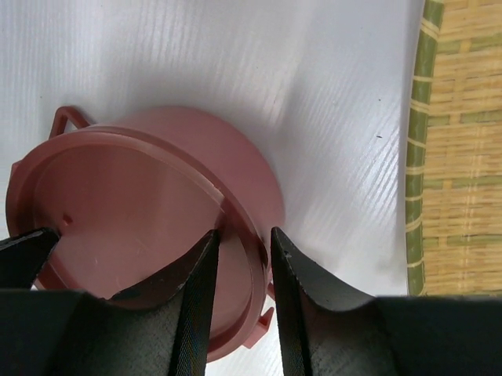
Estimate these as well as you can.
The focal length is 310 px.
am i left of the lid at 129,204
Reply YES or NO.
NO
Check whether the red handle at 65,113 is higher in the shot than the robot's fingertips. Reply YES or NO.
YES
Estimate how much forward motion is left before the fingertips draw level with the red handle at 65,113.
95mm
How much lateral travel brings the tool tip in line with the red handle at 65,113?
124mm to the left
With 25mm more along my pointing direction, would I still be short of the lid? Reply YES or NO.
NO
